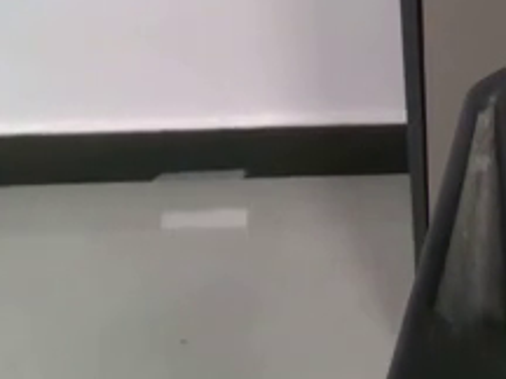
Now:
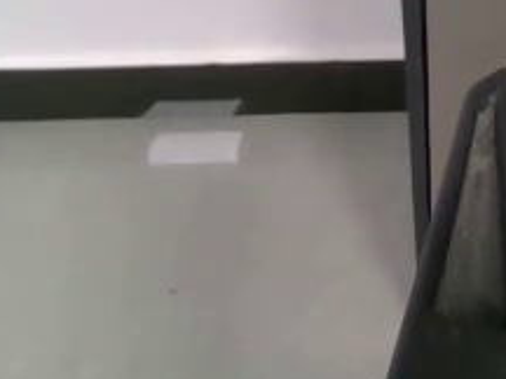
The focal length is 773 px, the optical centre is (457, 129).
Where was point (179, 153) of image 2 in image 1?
[191, 217]
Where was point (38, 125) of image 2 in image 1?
[56, 191]
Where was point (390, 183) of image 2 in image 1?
[390, 241]
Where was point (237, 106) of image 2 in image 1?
[246, 171]
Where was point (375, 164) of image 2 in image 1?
[377, 227]
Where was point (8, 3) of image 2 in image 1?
[35, 74]
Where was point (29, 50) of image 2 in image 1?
[52, 118]
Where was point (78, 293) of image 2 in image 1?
[90, 347]
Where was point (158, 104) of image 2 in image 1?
[170, 169]
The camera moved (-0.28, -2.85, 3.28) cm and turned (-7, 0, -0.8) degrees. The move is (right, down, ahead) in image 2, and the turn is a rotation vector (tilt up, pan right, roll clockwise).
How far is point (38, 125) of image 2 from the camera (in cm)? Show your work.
Match in image 1: (56, 191)
Lens distortion: small
Corrected for the turn = (56, 191) rotated by (7, 0, 0.8) degrees = (57, 91)
Parallax in y = 91 − 125 = -34 px
Pixels from centre = 91 − 129 = -38 px
Depth = (focal length × move down − pixels from centre × move ahead) / parallax = (773 × (-2.85) − (-38) × 3.28) / (-34) = (-2203.05 − (-124.64)) / (-34) = -2078.41 / (-34) = 61.1 cm
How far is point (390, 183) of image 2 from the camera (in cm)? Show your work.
Match in image 1: (390, 241)
Lens distortion: small
Corrected for the turn = (390, 241) rotated by (7, 0, 0.8) degrees = (390, 145)
Parallax in y = 145 − 183 = -38 px
Pixels from centre = 145 − 129 = 16 px
Depth = (focal length × move down − pixels from centre × move ahead) / parallax = (773 × (-2.85) − 16 × 3.28) / (-38) = (-2203.05 − 52.48) / (-38) = -2255.53 / (-38) = 59.4 cm
